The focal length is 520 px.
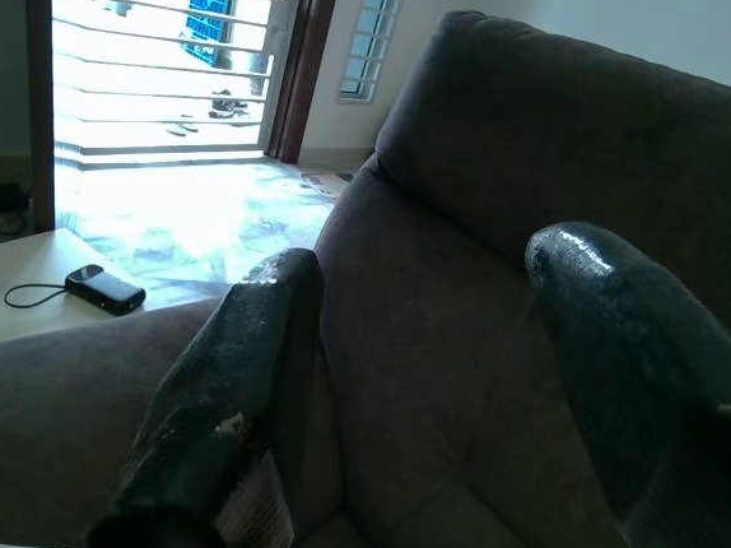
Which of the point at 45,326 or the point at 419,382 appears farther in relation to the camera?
the point at 45,326

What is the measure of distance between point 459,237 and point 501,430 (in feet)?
0.609

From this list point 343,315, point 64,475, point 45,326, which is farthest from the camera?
point 45,326

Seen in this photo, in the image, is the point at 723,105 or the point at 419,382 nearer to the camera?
the point at 723,105

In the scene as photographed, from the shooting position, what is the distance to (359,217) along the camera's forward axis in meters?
0.573

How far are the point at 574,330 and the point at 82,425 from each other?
43.2cm

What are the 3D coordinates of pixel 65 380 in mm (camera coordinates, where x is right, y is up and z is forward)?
(-255, -90, 433)

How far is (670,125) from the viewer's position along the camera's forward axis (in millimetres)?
403

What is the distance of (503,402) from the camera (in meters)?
0.466

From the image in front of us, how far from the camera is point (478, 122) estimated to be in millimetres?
488

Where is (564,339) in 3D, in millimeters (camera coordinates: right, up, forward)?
(33, -11, 86)

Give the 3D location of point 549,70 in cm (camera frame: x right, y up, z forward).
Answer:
(16.3, 18.0, 45.6)

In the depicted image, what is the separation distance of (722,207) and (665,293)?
15.26 inches

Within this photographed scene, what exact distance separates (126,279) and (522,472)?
0.767 meters

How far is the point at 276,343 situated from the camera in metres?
0.064

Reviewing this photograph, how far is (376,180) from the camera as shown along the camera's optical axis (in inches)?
23.06

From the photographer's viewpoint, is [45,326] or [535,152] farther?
[45,326]

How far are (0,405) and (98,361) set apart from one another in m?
0.086

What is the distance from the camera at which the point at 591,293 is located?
0.076 metres

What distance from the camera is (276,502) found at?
64mm

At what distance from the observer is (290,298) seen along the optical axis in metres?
0.072

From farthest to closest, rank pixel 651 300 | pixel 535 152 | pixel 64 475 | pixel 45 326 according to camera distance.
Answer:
pixel 45 326 > pixel 535 152 > pixel 64 475 > pixel 651 300

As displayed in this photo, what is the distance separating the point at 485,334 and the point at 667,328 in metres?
0.430
